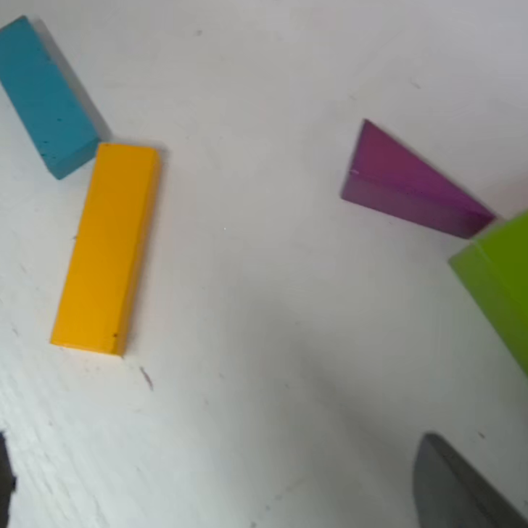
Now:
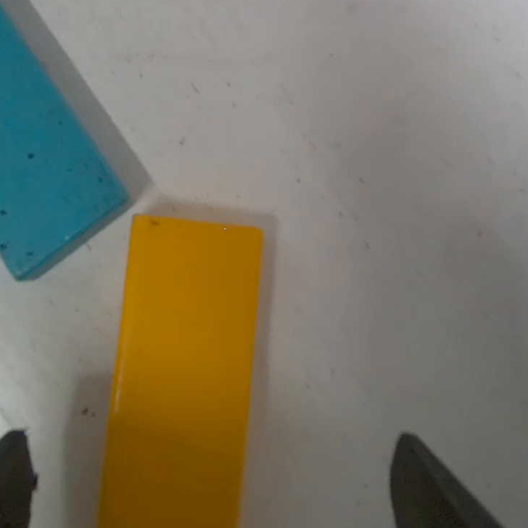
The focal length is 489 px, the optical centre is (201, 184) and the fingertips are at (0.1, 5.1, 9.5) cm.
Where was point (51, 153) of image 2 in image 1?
[68, 119]
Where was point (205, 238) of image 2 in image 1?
[127, 151]
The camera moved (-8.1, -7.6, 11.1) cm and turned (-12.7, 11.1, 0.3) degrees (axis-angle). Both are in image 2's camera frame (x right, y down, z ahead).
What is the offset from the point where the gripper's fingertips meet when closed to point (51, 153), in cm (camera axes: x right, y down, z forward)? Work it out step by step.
In image 1: (68, 119)
Lens distortion: small
Without the rotation = (68, 119) rotated by (12.7, -11.1, -0.3) degrees = (-54, -6)
Disparity in y = -6 - 153 = -159 px
Pixels from centre = -6 - 184 = -190 px
Depth = (focal length × move down - pixels from centre × move ahead) / disparity = (489 × (-7.6) - (-190) × 11.1) / (-159) = (-3716.4 - (-2109)) / (-159) = -1607.4 / (-159) = 10.1 cm
Right of the camera = (x - centre x) × depth / focal length = (51 - 201) × 10.1 / 489 = -3.1 cm
Down from the camera = (y - centre y) × depth / focal length = (153 - 184) × 10.1 / 489 = -0.6 cm
Offset = (right, down, depth) - fingertips = (-3.1, -0.6, 10.1) - (0.1, 5.1, 9.5) = (-3.2, -5.7, 0.6) cm
Between the fingers? no
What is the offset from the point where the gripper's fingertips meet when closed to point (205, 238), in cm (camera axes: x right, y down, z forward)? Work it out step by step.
In image 1: (127, 151)
Lens distortion: small
Without the rotation = (127, 151) rotated by (12.7, -11.1, -0.3) degrees = (20, 34)
Disparity in y = 34 - 238 = -204 px
Pixels from centre = 34 - 184 = -150 px
Depth = (focal length × move down - pixels from centre × move ahead) / disparity = (489 × (-7.6) - (-150) × 11.1) / (-204) = (-3716.4 - (-1665)) / (-204) = -2051.4 / (-204) = 10.1 cm
Right of the camera = (x - centre x) × depth / focal length = (205 - 201) × 10.1 / 489 = 0.1 cm
Down from the camera = (y - centre y) × depth / focal length = (238 - 184) × 10.1 / 489 = 1.1 cm
Offset = (right, down, depth) - fingertips = (0.1, 1.1, 10.1) - (0.1, 5.1, 9.5) = (0.0, -4.0, 0.6) cm
Between the fingers? no
